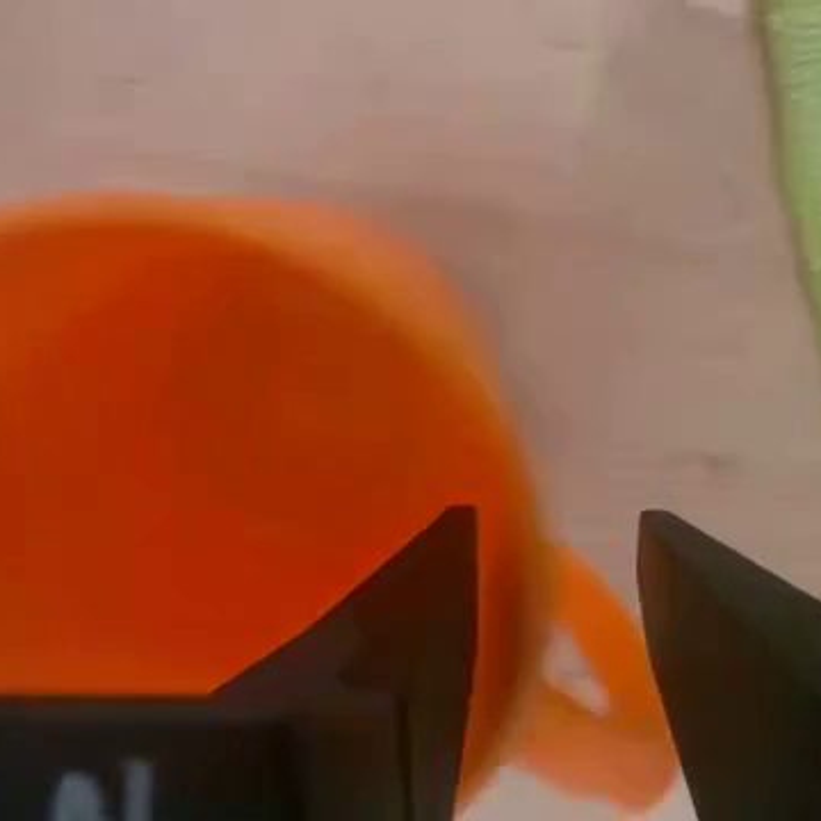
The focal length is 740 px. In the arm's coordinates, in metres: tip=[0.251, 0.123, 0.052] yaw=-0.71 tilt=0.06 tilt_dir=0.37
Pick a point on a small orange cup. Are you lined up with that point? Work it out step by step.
Small orange cup: pixel (112, 457)
Going straight down, the gripper lands at: (536, 406)
Gap right in the picture ≈ -0.084 m
Gap up in the picture ≈ -0.001 m
Picture right, in the arm's axes = (cos(yaw), sin(yaw)) = (cos(-0.71), sin(-0.71)) = (0.758, -0.652)
Picture up, in the arm's axes = (-sin(yaw), cos(yaw)) = (0.652, 0.758)
Move = gap right × picture right + gap up × picture up = -0.084 × (0.758, -0.652) + (-0.001) × (0.652, 0.758) = (-0.064, 0.054) m
Goal = tip + move = (0.251, 0.123) + (-0.064, 0.054) = (0.187, 0.177) m
Length of the move = √((-0.064)² + 0.054²) = 0.084 m
Lined up (within 0.02 m)? 0.084 ≥ 0.02, so no
